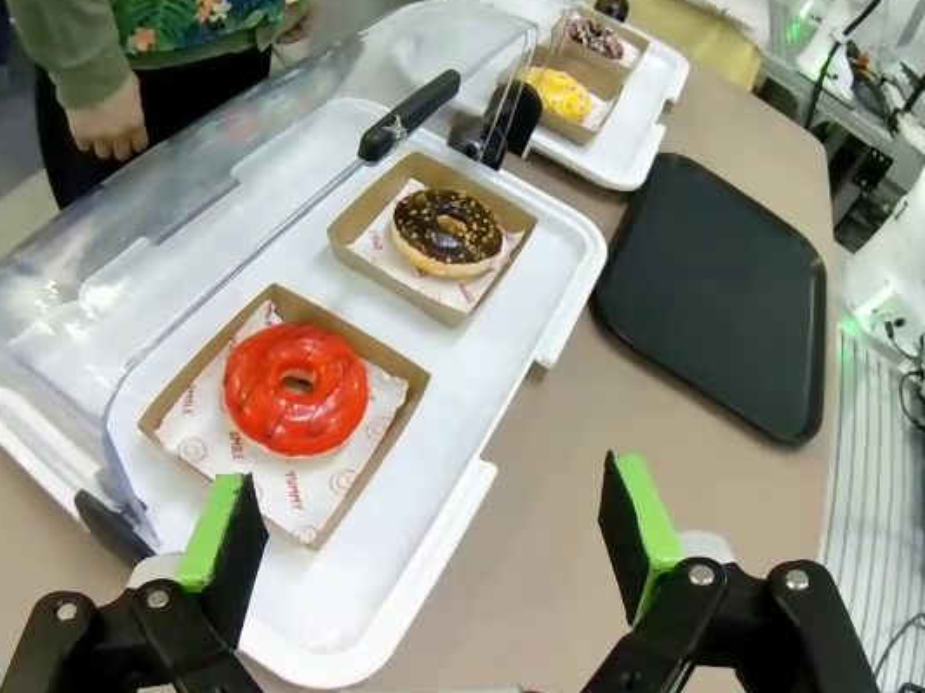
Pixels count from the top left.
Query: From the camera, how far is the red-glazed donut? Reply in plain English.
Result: Depth: 37.4 cm.
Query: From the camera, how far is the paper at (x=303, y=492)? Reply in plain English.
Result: Depth: 37.7 cm.
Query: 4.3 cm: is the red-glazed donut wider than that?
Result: Yes.
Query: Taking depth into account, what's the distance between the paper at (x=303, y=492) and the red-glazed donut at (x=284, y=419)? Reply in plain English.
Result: Close to 4.9 cm.
